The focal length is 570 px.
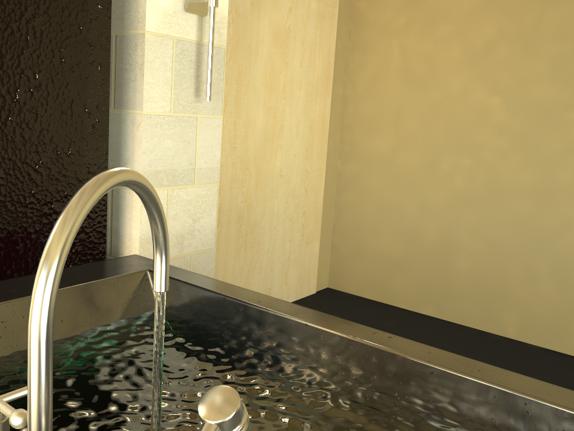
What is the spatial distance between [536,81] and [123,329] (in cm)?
276

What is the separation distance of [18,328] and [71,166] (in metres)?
0.75

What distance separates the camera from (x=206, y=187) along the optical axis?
2.59m

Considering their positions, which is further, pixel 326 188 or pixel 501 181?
pixel 326 188

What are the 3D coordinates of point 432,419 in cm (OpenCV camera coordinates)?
(32, 44, 126)

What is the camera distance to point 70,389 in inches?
50.2

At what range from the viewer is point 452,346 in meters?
3.35

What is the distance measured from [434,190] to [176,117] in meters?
1.98

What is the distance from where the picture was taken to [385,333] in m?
1.43

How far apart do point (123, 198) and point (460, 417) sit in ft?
5.28

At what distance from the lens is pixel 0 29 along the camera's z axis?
5.77 ft

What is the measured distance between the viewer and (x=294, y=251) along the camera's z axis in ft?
12.6

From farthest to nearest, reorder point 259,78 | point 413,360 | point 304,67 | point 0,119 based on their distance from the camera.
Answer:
point 304,67
point 259,78
point 0,119
point 413,360

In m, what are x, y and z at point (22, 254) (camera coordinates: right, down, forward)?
(-0.90, 0.13, 1.95)

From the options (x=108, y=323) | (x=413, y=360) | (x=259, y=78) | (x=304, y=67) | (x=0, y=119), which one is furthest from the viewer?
(x=304, y=67)

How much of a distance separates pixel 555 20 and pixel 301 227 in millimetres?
1949

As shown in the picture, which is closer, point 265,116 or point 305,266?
point 265,116

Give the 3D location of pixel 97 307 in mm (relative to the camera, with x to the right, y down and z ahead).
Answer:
(-544, 265, 1646)

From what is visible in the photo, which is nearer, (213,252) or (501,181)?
(213,252)

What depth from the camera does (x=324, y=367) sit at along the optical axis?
145cm

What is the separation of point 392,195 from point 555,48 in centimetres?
132

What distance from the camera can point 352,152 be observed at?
406 centimetres

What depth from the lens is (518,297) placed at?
3488 millimetres
